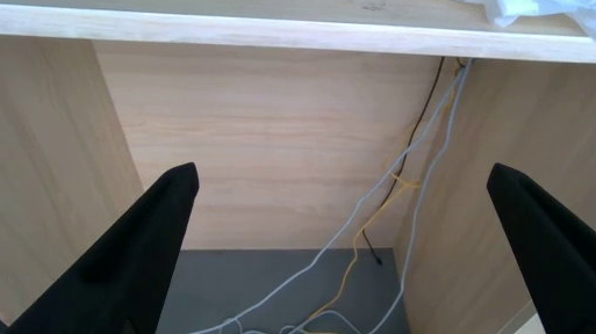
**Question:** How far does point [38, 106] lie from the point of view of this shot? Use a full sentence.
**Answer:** Measured from the camera, point [38, 106] is 0.543 meters away.

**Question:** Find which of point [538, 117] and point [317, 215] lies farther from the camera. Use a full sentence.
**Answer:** Checking point [538, 117] against point [317, 215], the farther from the camera turns out to be point [317, 215].

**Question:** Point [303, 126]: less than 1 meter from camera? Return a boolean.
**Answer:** True

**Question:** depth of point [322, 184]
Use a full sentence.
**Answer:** The image puts point [322, 184] at a depth of 0.959 meters.

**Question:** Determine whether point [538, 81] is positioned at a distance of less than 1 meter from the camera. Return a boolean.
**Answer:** True

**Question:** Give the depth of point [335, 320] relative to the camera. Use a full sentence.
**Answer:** In camera coordinates, point [335, 320] has a depth of 0.993 meters.

